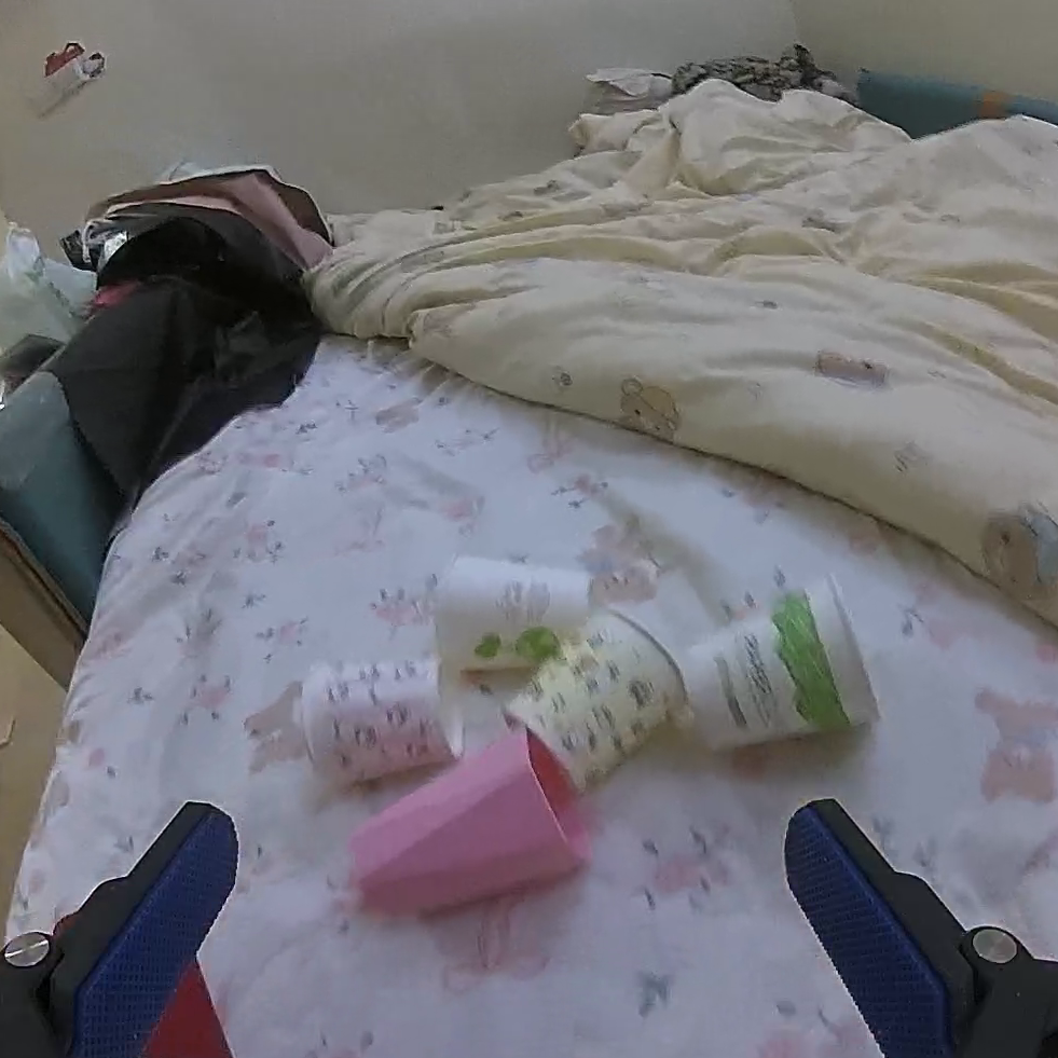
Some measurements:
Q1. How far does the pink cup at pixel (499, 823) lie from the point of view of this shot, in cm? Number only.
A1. 26.3

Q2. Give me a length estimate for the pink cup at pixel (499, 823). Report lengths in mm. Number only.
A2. 108

